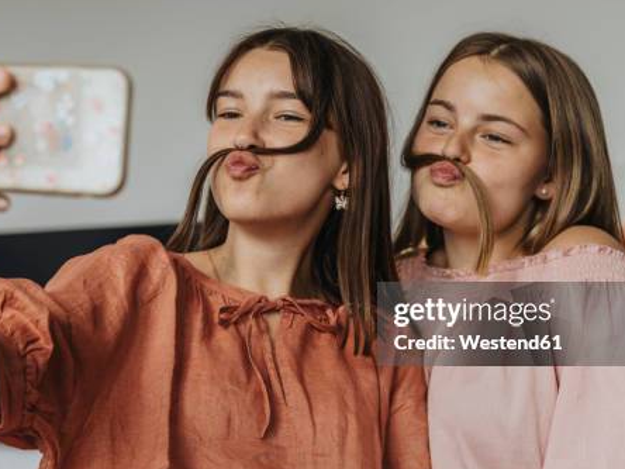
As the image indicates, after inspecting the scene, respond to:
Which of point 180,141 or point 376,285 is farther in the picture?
point 180,141

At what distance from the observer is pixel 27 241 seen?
300 cm

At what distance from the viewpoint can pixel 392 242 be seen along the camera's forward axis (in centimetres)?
123

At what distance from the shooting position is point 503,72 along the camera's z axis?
1163mm

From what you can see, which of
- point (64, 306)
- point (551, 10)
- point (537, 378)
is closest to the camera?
point (64, 306)

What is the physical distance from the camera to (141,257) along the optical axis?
3.21 ft

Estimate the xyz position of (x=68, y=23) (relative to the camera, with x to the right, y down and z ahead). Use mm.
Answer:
(-726, -628, 3089)

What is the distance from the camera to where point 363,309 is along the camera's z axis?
1.12m

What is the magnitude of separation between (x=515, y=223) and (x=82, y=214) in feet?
6.47

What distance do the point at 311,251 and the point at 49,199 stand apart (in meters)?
2.04

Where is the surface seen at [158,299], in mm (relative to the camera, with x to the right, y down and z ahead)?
(-145, 61, 977)

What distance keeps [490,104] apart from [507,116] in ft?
0.07

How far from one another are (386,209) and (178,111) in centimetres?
173

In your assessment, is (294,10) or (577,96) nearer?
(577,96)

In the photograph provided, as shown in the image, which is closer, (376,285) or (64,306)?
(64,306)

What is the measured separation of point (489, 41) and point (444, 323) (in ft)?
1.07

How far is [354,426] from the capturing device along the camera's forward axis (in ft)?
3.42

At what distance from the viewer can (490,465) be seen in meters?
1.05

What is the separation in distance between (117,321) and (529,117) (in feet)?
1.70

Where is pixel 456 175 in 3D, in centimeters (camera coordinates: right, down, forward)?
(16, -6, 114)

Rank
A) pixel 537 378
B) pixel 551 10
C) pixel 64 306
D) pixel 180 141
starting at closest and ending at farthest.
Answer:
pixel 64 306, pixel 537 378, pixel 551 10, pixel 180 141

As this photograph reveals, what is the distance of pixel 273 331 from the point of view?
1.07m

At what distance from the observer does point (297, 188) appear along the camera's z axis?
1.09 metres
